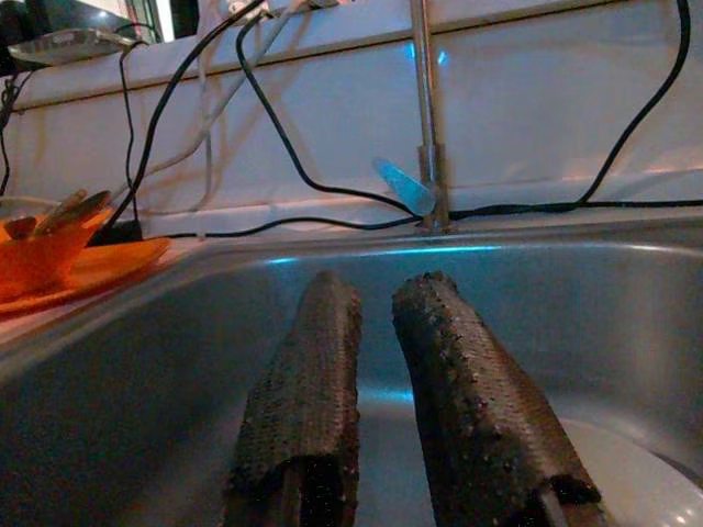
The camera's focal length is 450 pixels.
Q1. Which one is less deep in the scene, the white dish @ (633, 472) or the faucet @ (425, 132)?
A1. The white dish

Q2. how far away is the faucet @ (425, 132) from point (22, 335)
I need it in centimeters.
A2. Approximately 38.0 cm

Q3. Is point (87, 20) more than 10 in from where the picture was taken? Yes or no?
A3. Yes

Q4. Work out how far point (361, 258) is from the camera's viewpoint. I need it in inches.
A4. Approximately 17.2 in

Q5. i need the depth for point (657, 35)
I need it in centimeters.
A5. Approximately 40.0 cm

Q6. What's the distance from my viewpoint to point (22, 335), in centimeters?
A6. Approximately 31.6 cm

